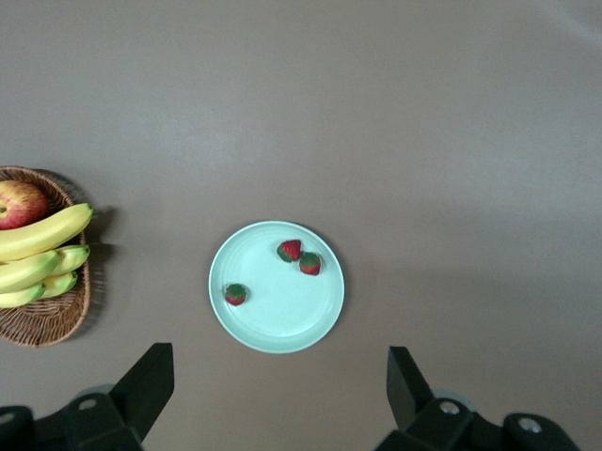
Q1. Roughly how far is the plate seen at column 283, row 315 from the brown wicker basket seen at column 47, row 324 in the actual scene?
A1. 383 mm

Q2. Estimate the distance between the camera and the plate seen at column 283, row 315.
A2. 555 mm

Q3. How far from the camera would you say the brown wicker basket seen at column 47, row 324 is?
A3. 581 mm

